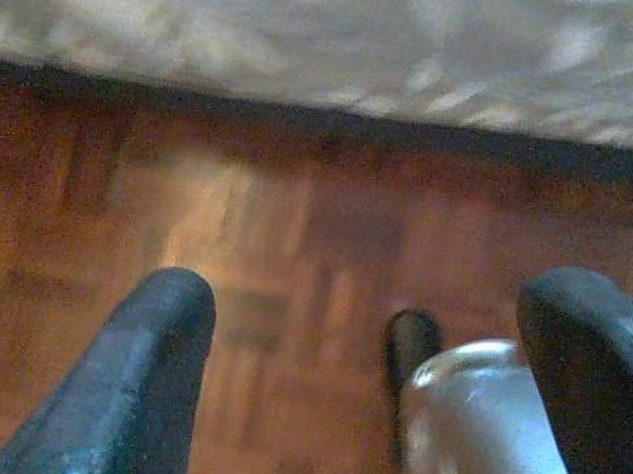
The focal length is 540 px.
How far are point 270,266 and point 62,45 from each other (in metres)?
0.337

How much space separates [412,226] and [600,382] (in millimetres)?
609

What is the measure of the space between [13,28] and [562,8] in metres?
0.463

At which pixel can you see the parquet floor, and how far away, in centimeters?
(64, 239), 73.0 centimeters

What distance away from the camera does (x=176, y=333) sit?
0.077 m

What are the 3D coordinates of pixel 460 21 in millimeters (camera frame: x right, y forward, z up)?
(93, 346, 139)

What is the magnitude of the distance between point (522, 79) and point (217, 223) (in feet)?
1.418

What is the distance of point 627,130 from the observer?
1.467 feet

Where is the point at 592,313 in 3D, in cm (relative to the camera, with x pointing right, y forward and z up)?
(4.1, 7.8, -1.2)

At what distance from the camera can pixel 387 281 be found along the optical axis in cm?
67.4

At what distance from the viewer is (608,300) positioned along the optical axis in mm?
79

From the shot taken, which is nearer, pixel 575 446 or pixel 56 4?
pixel 575 446

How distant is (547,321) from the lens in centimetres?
9.0

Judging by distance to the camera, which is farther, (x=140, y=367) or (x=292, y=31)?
(x=292, y=31)

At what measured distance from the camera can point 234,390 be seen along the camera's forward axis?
2.249 feet

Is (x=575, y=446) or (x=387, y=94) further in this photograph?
(x=387, y=94)

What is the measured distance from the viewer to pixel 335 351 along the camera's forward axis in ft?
2.215

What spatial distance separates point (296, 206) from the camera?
69.5 cm
